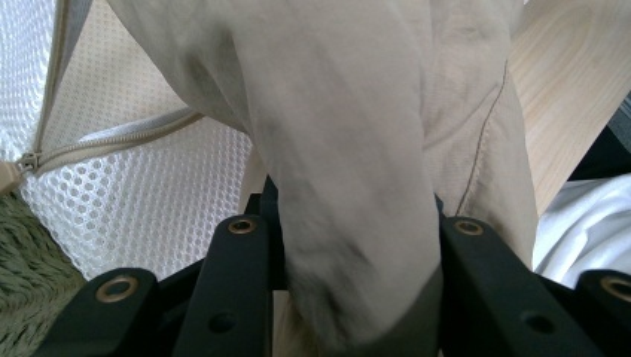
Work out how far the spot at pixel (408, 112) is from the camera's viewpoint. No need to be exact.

~0.07 m.

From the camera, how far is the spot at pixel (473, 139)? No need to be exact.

~0.10 m.

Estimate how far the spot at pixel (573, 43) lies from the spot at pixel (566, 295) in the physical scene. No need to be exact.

~0.24 m.

